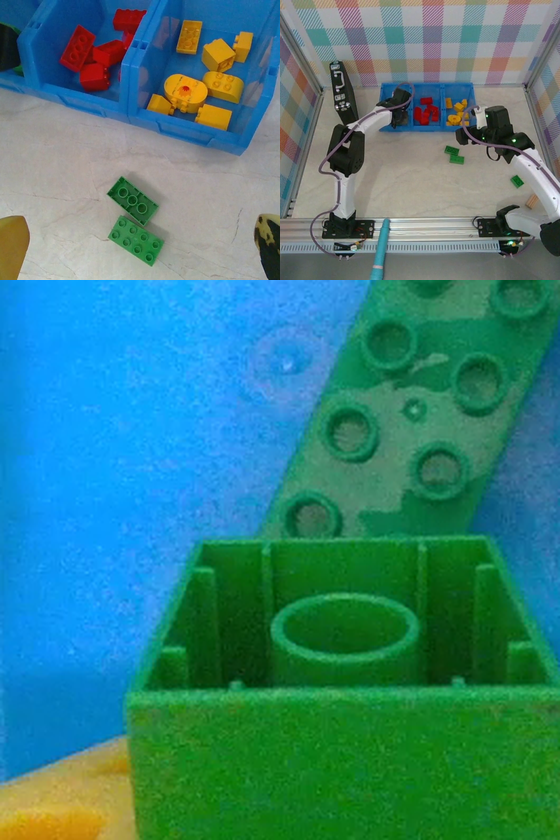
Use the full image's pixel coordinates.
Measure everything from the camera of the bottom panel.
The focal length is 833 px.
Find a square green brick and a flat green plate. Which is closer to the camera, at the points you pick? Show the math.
Square green brick: at (347, 784), depth ≈ 5.8 cm
Flat green plate: at (419, 382), depth ≈ 14.2 cm
Compare the depths: 5.8 < 14.2
Closer: square green brick
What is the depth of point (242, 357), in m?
0.16
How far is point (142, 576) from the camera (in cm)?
16.2
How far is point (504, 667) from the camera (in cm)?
7.9
